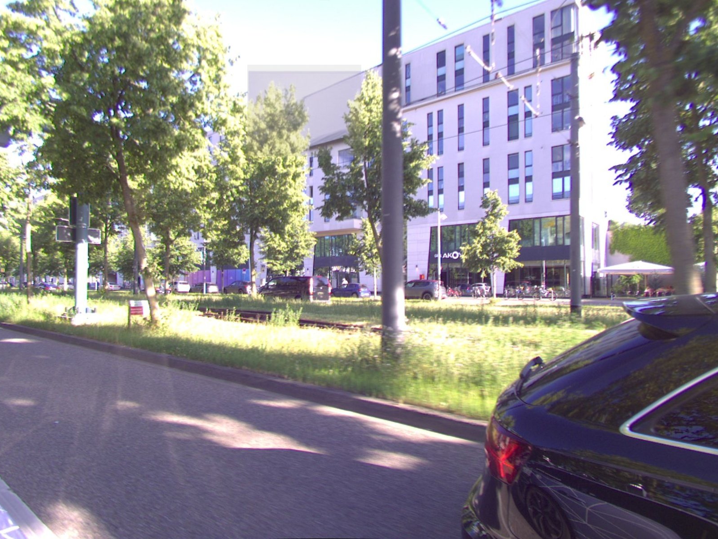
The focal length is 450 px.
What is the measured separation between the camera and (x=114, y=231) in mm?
36913

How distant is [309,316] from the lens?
16.8 metres

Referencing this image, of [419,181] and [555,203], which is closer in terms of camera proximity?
[419,181]

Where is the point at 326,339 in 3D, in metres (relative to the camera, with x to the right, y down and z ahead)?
(-0.74, 1.55, 10.19)

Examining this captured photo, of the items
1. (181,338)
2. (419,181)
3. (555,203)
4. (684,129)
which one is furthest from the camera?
(555,203)

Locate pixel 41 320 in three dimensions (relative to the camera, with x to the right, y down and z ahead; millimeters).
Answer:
(-9404, 1487, 12648)

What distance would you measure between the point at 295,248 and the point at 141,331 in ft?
105

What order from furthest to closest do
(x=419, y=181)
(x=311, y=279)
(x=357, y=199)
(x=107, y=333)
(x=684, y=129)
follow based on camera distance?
(x=311, y=279) > (x=357, y=199) > (x=419, y=181) > (x=107, y=333) > (x=684, y=129)

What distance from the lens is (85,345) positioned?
944cm

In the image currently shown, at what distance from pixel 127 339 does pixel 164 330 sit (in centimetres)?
94

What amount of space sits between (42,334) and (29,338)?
1.42ft

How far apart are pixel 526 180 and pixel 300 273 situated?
29.4 metres

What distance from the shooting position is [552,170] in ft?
131

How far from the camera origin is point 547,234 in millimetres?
63152

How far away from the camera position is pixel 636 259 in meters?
46.2

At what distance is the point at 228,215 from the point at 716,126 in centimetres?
2455

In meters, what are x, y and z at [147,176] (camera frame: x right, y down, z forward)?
(-5.67, -2.41, 11.60)

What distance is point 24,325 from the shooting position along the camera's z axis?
12710 millimetres

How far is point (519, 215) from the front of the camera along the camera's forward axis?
41176mm

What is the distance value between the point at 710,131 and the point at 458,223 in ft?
135

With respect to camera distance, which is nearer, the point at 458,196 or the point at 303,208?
the point at 303,208

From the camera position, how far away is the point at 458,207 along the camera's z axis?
44993 mm

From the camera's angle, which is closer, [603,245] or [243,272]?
[603,245]
